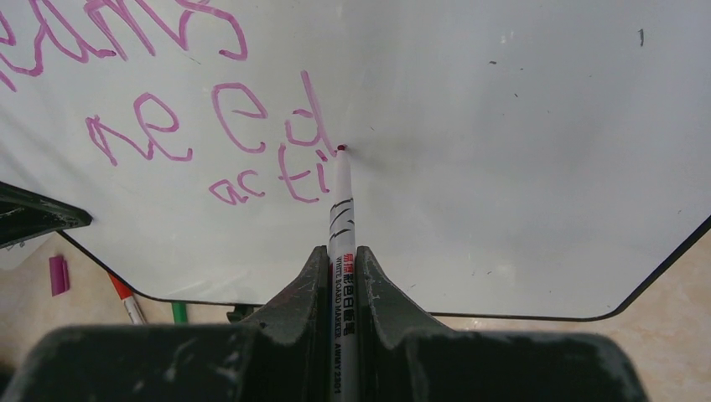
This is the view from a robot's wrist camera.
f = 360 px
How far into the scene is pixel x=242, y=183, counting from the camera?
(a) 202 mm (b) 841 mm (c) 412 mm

a

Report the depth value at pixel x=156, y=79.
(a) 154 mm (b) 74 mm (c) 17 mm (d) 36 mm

a

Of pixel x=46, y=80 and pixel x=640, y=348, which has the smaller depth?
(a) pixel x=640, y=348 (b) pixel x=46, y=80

b

